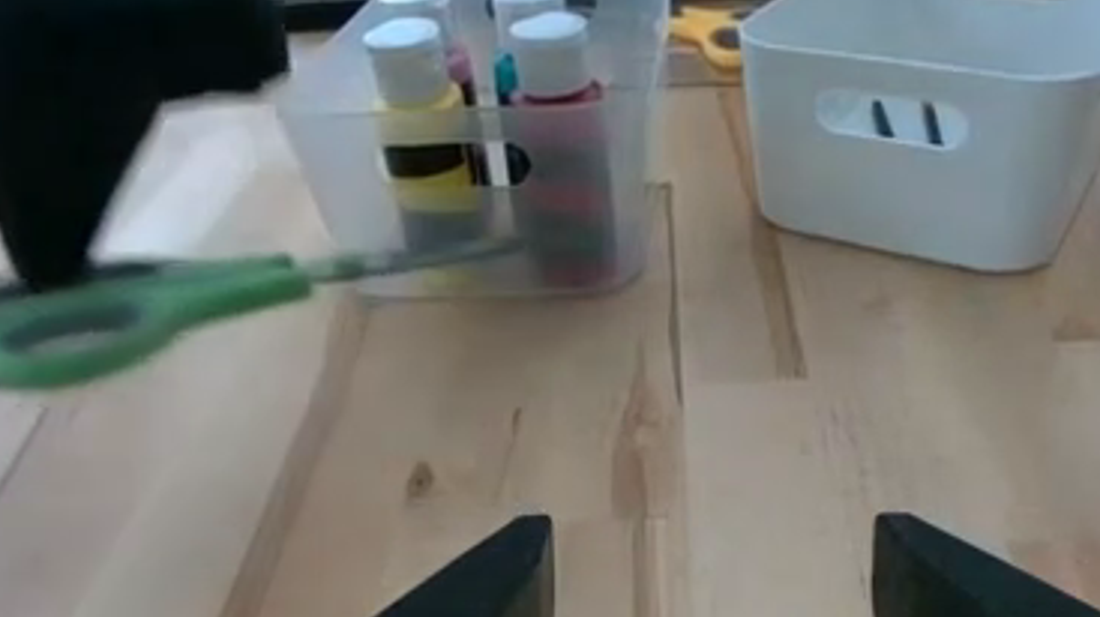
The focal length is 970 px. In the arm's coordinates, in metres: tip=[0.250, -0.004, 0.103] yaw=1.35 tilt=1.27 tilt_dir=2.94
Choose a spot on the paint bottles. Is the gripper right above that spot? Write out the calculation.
Paint bottles: at (558, 145)
Where the gripper would land: below the picture
Error right in the picture ≈ -0.040 m
Error up in the picture ≈ 0.250 m
Picture right, in the arm's axes = (cos(yaw), sin(yaw)) = (cos(1.35), sin(1.35)) = (0.219, 0.976)
Picture up, in the arm's axes = (-sin(yaw), cos(yaw)) = (-0.976, 0.219)
Move = error right * picture right + error up * picture up = -0.040 * (0.219, 0.976) + 0.250 * (-0.976, 0.219) = (-0.253, 0.016) m
Target = tip + move = (0.250, -0.004) + (-0.253, 0.016) = (-0.003, 0.012) m
Distance to move = sqrt((-0.253)^2 + 0.016^2) = 0.254 m
Lined up (within 0.02 m)? 0.254 >= 0.02, so no
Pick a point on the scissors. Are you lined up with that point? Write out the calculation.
Scissors: at (112, 315)
Where the gripper would land: below the picture
Error right in the picture ≈ -0.138 m
Error up in the picture ≈ 0.119 m
Picture right, in the arm's axes = (cos(yaw), sin(yaw)) = (cos(1.35), sin(1.35)) = (0.219, 0.976)
Picture up, in the arm's axes = (-sin(yaw), cos(yaw)) = (-0.976, 0.219)
Move = error right * picture right + error up * picture up = -0.138 * (0.219, 0.976) + 0.119 * (-0.976, 0.219) = (-0.146, -0.109) m
Target = tip + move = (0.250, -0.004) + (-0.146, -0.109) = (0.104, -0.113) m
Distance to move = sqrt((-0.146)^2 + (-0.109)^2) = 0.182 m
Lined up (within 0.02 m)? 0.182 >= 0.02, so no
